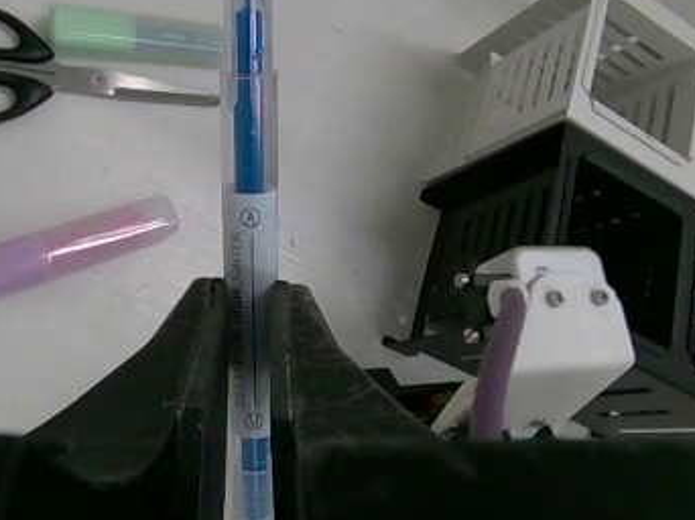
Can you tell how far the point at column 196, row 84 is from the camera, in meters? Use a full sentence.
From the viewpoint of this photo, the point at column 196, row 84 is 0.451 m away.
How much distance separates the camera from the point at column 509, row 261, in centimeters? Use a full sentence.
The point at column 509, row 261 appears at a camera distance of 27.6 cm.
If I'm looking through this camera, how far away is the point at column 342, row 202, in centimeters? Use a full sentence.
Measured from the camera, the point at column 342, row 202 is 48.4 cm away.
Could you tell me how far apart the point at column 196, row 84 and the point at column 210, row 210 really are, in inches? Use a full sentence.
The straight-line distance between the point at column 196, row 84 and the point at column 210, row 210 is 3.0 in.
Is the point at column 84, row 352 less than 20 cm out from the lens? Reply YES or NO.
NO
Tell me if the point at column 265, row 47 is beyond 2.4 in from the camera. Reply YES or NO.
YES
